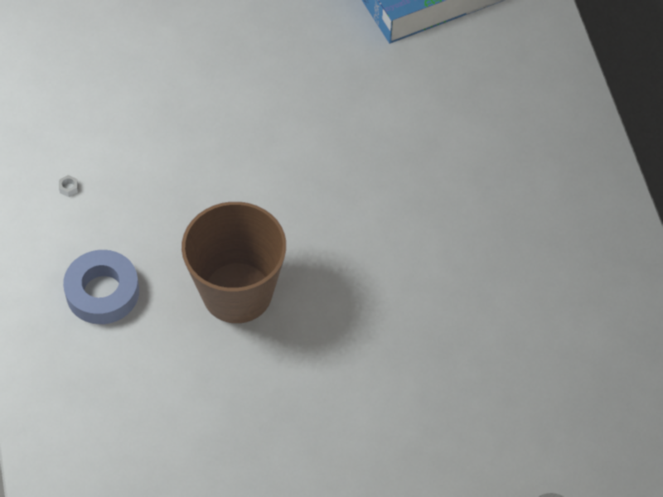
How far is the cup at pixel [234, 258] from the nut at pixel [65, 181]?
0.2m
How far off is the spot at pixel [225, 223] from whoever took this picture?
1.4m
Taking 0.8m as the threshold, is the cup at pixel [234, 258] beyond it from the camera? True or false?
true
Estimate depth: the nut at pixel [65, 181].
1.4m
